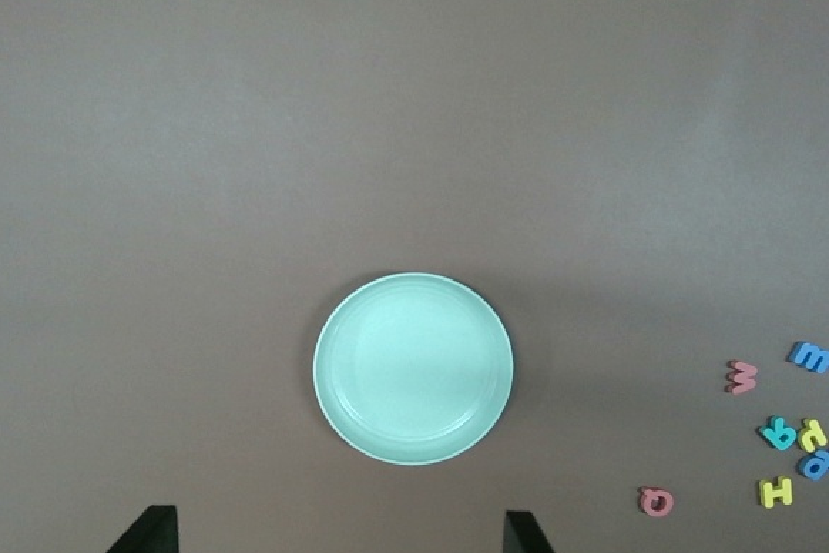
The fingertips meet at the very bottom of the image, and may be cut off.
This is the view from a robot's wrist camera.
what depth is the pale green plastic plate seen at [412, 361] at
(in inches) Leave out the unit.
22.5

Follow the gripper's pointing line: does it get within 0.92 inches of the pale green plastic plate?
no

